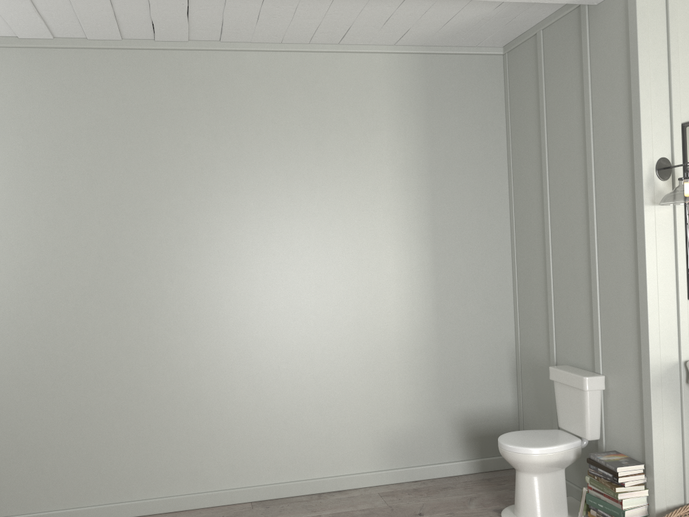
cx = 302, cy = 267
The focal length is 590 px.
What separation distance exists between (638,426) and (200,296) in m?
2.42

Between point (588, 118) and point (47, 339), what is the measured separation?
10.5 ft

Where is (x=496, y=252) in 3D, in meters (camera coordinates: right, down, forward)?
(1.27, -0.10, 3.92)

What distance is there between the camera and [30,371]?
3383 millimetres

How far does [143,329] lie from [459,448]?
2157mm

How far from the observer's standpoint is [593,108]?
3.09m

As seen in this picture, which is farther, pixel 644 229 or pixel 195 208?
pixel 195 208

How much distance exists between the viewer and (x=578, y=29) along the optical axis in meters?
3.18

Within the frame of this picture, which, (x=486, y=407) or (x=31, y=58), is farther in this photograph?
(x=486, y=407)

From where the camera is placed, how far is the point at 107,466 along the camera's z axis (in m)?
3.47

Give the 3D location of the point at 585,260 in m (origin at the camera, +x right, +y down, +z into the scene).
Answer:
(1.53, -0.04, 3.22)

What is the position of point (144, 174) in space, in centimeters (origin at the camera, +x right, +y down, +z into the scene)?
(-93, -55, 349)

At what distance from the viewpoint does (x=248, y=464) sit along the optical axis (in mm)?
3625

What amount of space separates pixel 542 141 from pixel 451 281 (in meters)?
1.01

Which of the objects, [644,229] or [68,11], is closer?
[644,229]

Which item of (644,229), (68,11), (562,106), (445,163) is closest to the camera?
(644,229)

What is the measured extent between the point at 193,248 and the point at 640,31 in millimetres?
2549

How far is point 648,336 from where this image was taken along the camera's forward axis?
2.79 m

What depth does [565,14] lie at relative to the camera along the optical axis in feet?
10.7

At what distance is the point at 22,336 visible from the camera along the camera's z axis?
337cm

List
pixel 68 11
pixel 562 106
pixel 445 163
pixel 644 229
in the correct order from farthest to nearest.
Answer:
pixel 445 163 → pixel 562 106 → pixel 68 11 → pixel 644 229

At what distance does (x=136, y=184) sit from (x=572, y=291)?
8.43 ft

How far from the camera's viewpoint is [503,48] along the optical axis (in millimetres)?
3884
